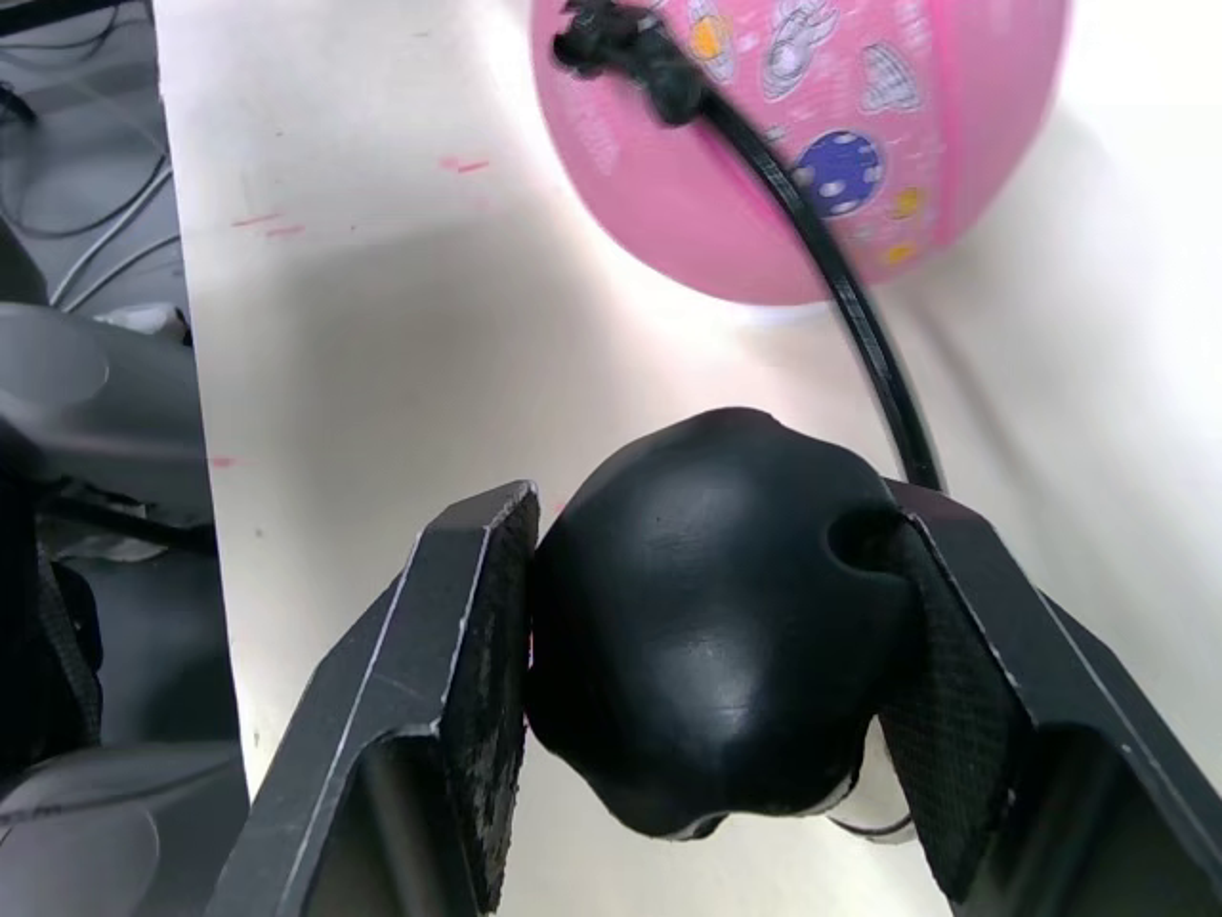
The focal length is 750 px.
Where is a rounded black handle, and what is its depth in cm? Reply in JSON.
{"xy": [722, 629], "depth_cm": 7.2}
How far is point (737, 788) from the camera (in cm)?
6.9
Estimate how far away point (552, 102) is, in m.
0.227
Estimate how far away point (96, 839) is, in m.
0.312
